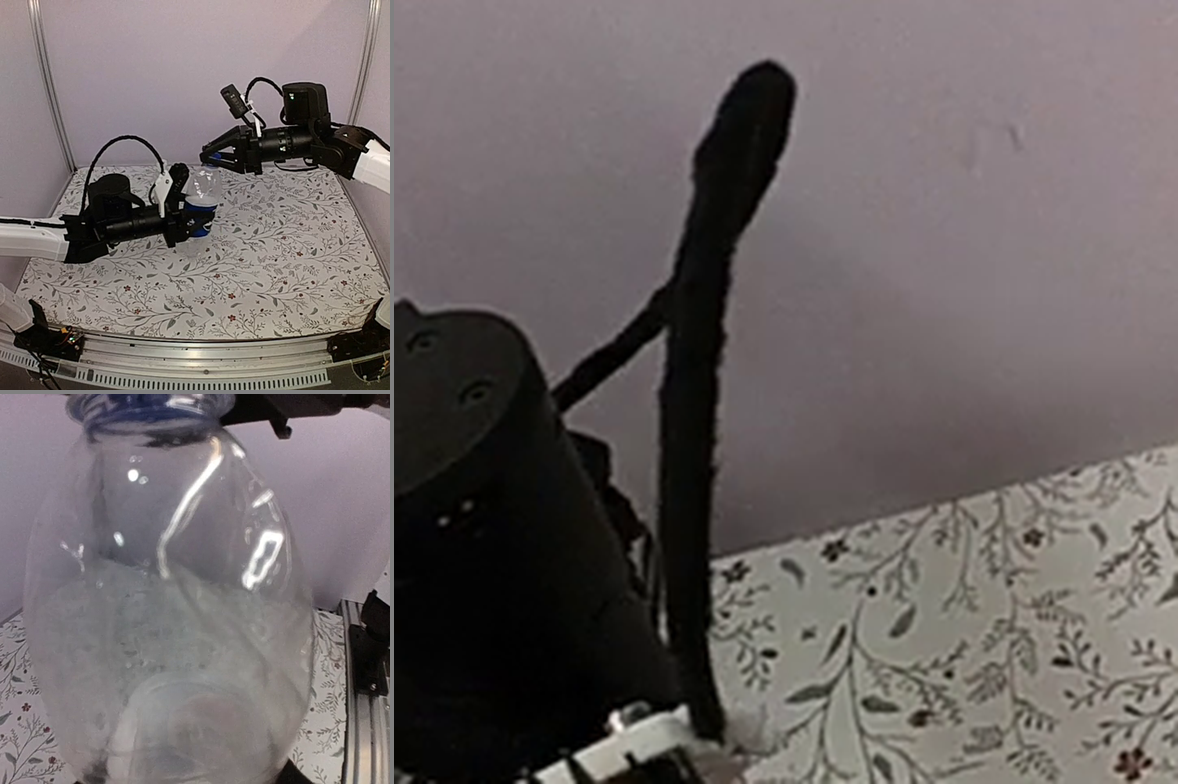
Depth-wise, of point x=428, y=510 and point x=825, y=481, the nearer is point x=428, y=510.
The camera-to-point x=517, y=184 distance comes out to 690mm.
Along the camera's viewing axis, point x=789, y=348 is 757mm out.
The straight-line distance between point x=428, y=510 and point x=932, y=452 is 625mm.
